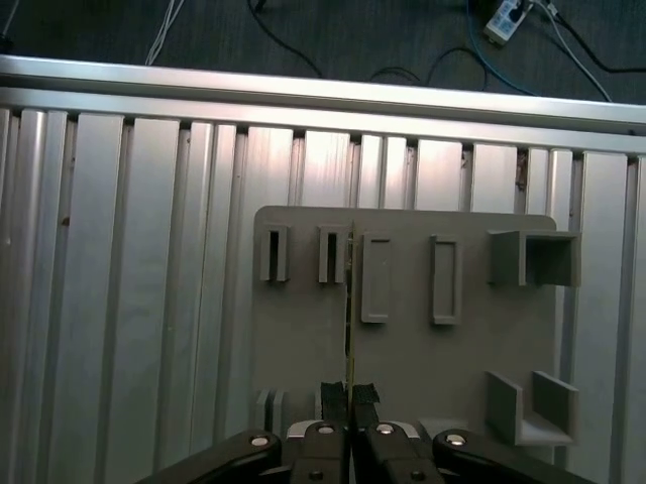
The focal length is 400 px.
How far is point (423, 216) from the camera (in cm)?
27.1
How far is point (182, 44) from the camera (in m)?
1.118
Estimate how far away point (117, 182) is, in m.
0.277
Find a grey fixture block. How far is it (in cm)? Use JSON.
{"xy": [548, 424], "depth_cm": 24.6}
